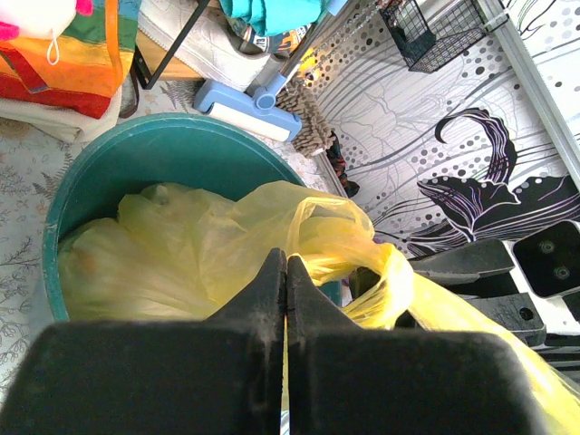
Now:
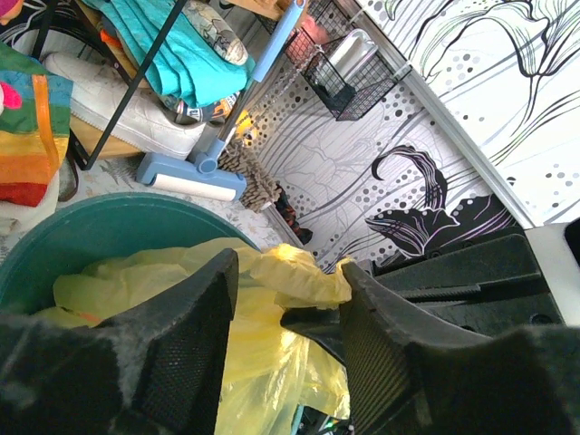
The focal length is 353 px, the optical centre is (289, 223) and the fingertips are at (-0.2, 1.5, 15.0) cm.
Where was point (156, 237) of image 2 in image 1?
[212, 164]
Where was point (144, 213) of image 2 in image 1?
[203, 138]
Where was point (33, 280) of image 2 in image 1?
[94, 188]
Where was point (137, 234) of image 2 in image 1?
[195, 158]
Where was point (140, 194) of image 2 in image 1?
[202, 118]
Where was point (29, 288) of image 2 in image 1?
[91, 196]
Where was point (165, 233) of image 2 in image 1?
[221, 161]
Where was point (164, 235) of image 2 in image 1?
[220, 163]
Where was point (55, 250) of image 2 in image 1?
[118, 162]
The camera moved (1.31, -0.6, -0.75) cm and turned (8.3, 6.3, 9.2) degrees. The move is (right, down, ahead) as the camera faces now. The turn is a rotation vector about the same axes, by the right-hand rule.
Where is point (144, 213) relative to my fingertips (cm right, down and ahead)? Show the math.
In image 1: (203, 138)
Lens distortion: small, but the point shifts too little to triangulate reliably
Depth ≈ 31.7 cm
Right of the camera = (x - centre x) * depth / focal length = (144 - 289) * 31.7 / 353 = -13.0 cm
Down from the camera = (y - centre y) * depth / focal length = (213 - 223) * 31.7 / 353 = -0.9 cm
Offset = (right, down, depth) - fingertips = (-13.0, -0.9, 31.7) - (-0.2, 1.5, 15.0) = (-12.8, -2.4, 16.7) cm
Between the fingers? no
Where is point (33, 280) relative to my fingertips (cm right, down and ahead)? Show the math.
In image 1: (94, 188)
Lens distortion: small
With the camera's turn undone = (94, 188) rotated by (-8.3, -6.3, -9.2) degrees = (40, 276)
Disparity in x = 40 - 33 = 7 px, too small to triangulate
Depth ≈ 26.9 cm
Right of the camera ≈ -19.8 cm
Down from the camera ≈ 4.4 cm
Offset = (right, down, depth) - fingertips = (-19.8, 4.4, 26.9) - (-0.2, 1.5, 15.0) = (-19.6, 2.9, 11.9) cm
Between the fingers? no
